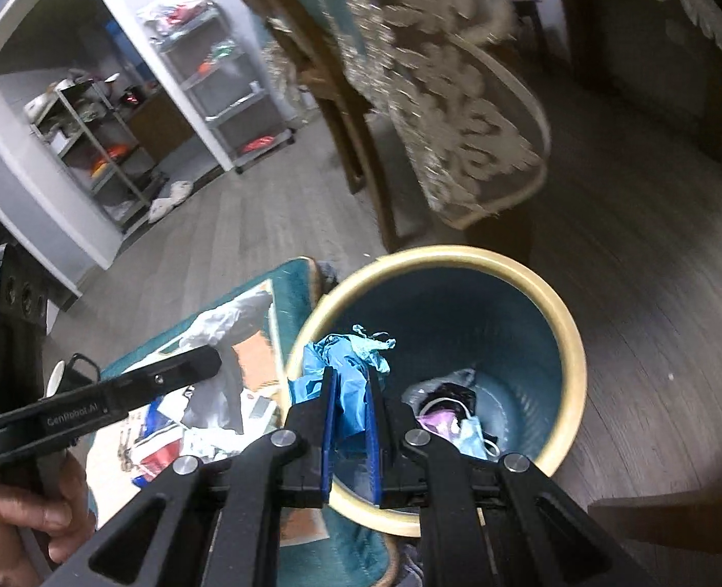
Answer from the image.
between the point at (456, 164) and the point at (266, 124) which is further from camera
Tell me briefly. That's the point at (266, 124).
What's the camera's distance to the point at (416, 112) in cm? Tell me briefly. I'd say 21.0 cm.
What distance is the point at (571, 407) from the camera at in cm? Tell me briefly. It's 17.7 cm away.
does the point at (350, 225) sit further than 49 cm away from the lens yes
